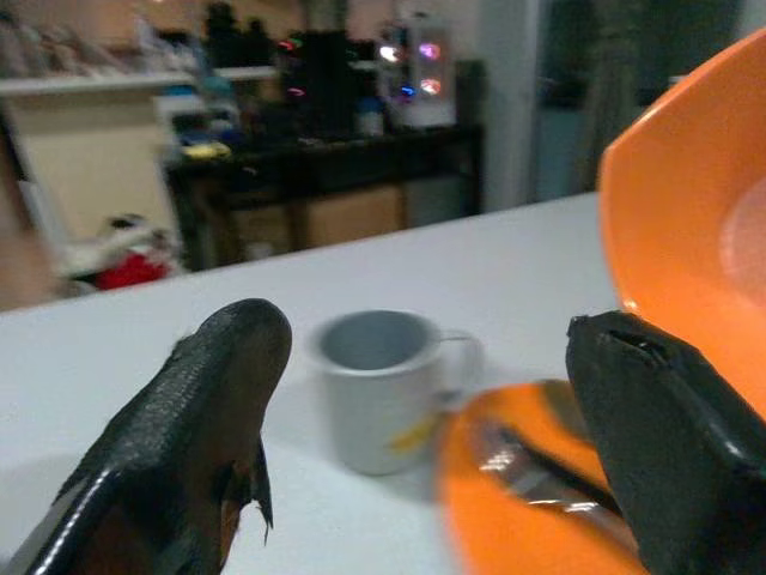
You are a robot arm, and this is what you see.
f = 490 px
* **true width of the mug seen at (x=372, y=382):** 0.10 metres.
